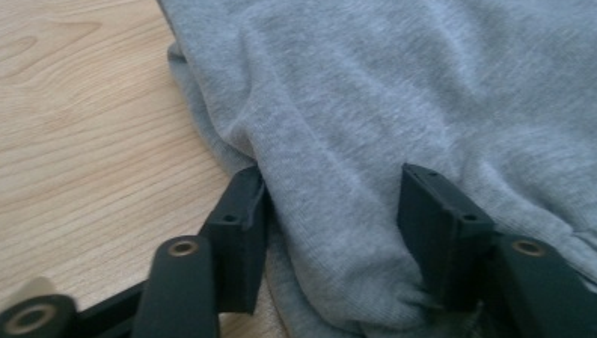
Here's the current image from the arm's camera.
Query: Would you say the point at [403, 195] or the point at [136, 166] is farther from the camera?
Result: point at [136, 166]
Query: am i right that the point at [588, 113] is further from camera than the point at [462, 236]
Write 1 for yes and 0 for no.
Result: 1
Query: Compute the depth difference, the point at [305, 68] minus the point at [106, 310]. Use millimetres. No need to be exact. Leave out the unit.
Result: 43
